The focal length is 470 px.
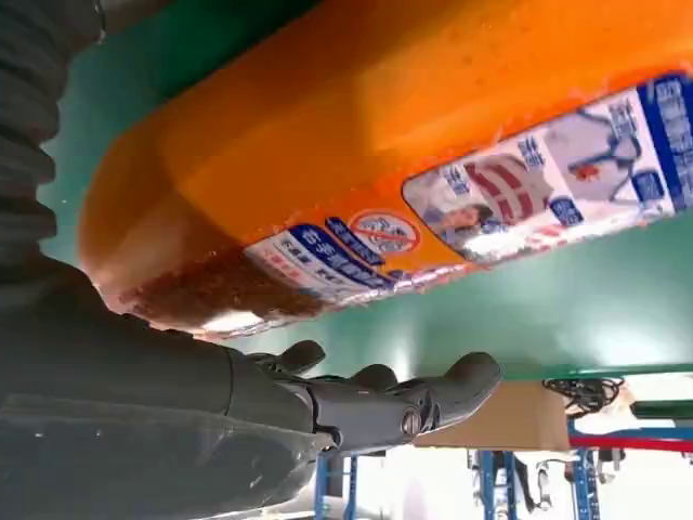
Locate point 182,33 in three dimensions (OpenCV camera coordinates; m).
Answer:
(-0.050, -0.069, 0.146)

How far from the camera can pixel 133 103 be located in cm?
18.0

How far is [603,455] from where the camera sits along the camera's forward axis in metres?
2.512

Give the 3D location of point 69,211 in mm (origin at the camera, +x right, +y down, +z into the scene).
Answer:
(-154, -27, 271)

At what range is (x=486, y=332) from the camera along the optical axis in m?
0.475

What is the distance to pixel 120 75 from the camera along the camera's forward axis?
16.5 cm

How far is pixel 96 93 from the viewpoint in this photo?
0.577 ft

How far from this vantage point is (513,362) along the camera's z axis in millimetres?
620

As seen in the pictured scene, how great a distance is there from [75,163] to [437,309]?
0.941ft

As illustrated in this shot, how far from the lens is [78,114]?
188mm

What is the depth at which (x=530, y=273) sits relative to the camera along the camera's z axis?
0.310m

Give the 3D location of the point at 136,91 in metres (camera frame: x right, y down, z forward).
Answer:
(-0.075, -0.061, 0.173)

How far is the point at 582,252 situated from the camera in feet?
0.905
